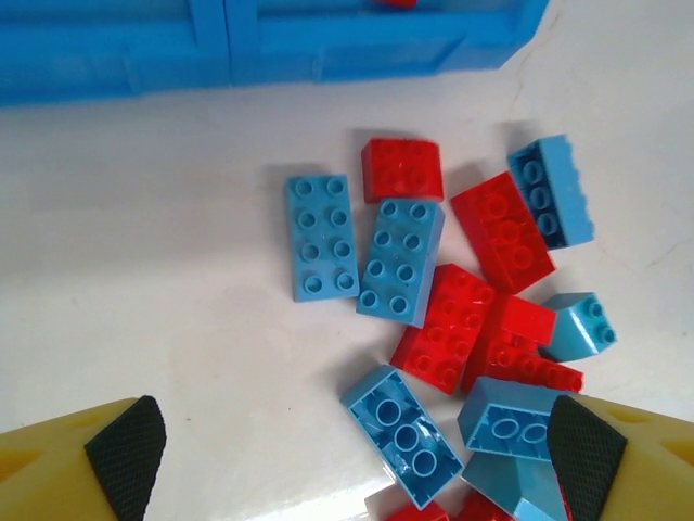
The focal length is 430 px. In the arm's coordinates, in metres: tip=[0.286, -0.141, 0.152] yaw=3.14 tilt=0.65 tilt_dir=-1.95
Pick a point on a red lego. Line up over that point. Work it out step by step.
Red lego: at (492, 214)
Spot straight below the gripper: (285, 365)
Gap right in the image ≈ 0.112 m
Gap up in the image ≈ 0.080 m
Image right, in the arm's axes = (cos(yaw), sin(yaw)) = (cos(3.14), sin(3.14)) = (-1.000, 0.002)
Image up, in the arm's axes = (-sin(yaw), cos(yaw)) = (-0.002, -1.000)
Move = gap right × image right + gap up × image up = 0.112 × (-1.000, 0.002) + 0.080 × (-0.002, -1.000) = (-0.112, -0.080) m
New position = tip + move = (0.286, -0.141) + (-0.112, -0.080) = (0.174, -0.221) m
Length of the move = √((-0.112)² + (-0.080)²) = 0.138 m
Lined up before moving (within 0.02 m)? 0.138 ≥ 0.02, so no
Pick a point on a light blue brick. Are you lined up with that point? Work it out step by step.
Light blue brick: at (384, 407)
Spot straight below the gripper: (285, 365)
Gap right in the image ≈ 0.048 m
Gap up in the image ≈ -0.022 m
Image right, in the arm's axes = (cos(yaw), sin(yaw)) = (cos(3.14), sin(3.14)) = (-1.000, 0.002)
Image up, in the arm's axes = (-sin(yaw), cos(yaw)) = (-0.002, -1.000)
Move = gap right × image right + gap up × image up = 0.048 × (-1.000, 0.002) + (-0.022) × (-0.002, -1.000) = (-0.048, 0.022) m
New position = tip + move = (0.286, -0.141) + (-0.048, 0.022) = (0.238, -0.119) m
Length of the move = √((-0.048)² + 0.022²) = 0.053 m
Lined up (within 0.02 m)? 0.053 ≥ 0.02, so no
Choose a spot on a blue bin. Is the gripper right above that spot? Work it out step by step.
Blue bin: at (66, 49)
Spot straight below the gripper: (285, 365)
Gap right in the image ≈ -0.091 m
Gap up in the image ≈ 0.125 m
Image right, in the arm's axes = (cos(yaw), sin(yaw)) = (cos(3.14), sin(3.14)) = (-1.000, 0.002)
Image up, in the arm's axes = (-sin(yaw), cos(yaw)) = (-0.002, -1.000)
Move = gap right × image right + gap up × image up = -0.091 × (-1.000, 0.002) + 0.125 × (-0.002, -1.000) = (0.091, -0.125) m
New position = tip + move = (0.286, -0.141) + (0.091, -0.125) = (0.377, -0.266) m
Length of the move = √(0.091² + (-0.125)²) = 0.155 m
Lined up (within 0.02 m)? 0.155 ≥ 0.02, so no
